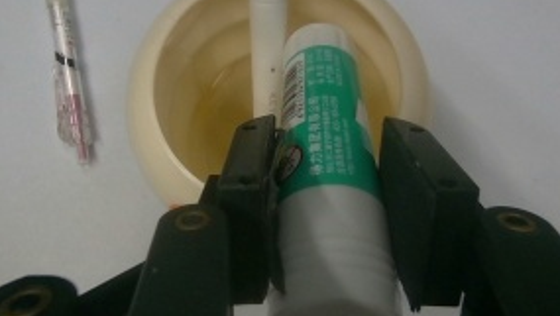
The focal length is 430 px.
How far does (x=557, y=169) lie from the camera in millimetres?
222

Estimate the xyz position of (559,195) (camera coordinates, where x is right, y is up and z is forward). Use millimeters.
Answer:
(145, -19, 220)

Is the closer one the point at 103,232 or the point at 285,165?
the point at 285,165

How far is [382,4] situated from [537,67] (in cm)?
14.5

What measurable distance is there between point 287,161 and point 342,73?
0.033m

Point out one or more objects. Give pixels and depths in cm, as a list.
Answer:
- glue stick [323, 191]: 8.7 cm
- cream holder [166, 73]: 14.3 cm

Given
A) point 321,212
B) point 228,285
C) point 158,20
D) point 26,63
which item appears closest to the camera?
point 228,285

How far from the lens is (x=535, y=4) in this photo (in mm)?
242

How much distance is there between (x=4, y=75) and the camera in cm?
24.2

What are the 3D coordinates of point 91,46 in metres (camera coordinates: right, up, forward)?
(-0.109, 0.065, 0.244)

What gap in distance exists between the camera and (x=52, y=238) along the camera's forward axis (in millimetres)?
222

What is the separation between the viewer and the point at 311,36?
136 millimetres

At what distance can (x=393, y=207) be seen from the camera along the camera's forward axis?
0.291ft

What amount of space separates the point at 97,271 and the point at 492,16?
0.845 feet

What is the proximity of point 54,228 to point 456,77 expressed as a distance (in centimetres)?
23.0

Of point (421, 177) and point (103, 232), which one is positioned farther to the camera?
point (103, 232)

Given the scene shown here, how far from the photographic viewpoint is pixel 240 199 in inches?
3.02

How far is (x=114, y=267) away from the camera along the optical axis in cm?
21.8
